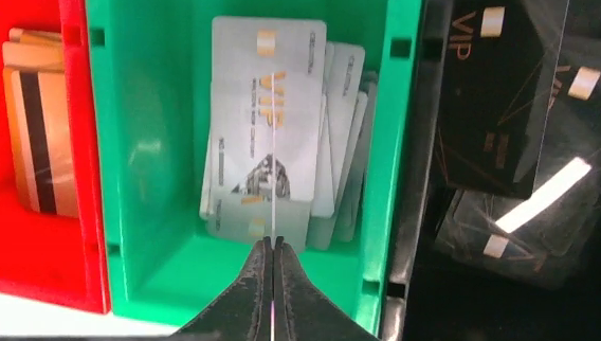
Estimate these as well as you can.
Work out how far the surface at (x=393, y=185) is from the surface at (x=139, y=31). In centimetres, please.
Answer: Approximately 12.0 centimetres.
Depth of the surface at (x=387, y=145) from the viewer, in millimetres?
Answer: Approximately 162 millimetres.
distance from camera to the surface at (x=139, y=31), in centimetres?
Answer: Approximately 18.9 centimetres.
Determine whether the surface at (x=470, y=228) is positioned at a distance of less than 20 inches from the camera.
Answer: Yes.
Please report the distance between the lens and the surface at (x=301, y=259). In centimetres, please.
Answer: Approximately 23.5 centimetres.
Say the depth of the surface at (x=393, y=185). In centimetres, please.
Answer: Approximately 16.5 centimetres.
